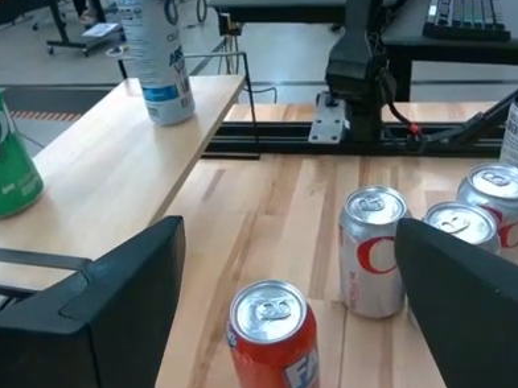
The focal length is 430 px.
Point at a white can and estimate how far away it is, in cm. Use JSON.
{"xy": [147, 12], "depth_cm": 44.8}
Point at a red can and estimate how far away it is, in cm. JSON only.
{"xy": [272, 320], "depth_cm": 29.5}
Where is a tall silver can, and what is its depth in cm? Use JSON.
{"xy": [375, 203], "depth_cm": 38.2}
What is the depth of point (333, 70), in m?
0.603
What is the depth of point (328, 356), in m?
0.394
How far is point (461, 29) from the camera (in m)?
0.827
